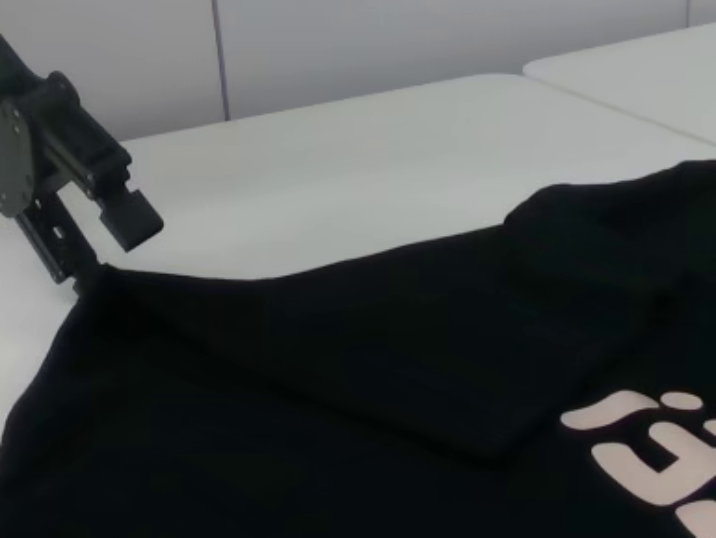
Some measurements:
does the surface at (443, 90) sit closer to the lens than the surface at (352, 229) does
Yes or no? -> No
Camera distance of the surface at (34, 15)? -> 78cm
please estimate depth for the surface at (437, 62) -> 89cm
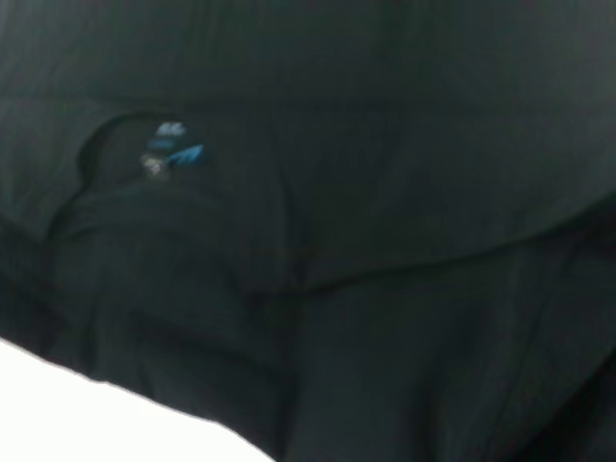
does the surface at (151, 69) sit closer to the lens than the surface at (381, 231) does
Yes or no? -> No
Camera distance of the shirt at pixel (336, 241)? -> 28cm
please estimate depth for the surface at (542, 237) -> 24cm
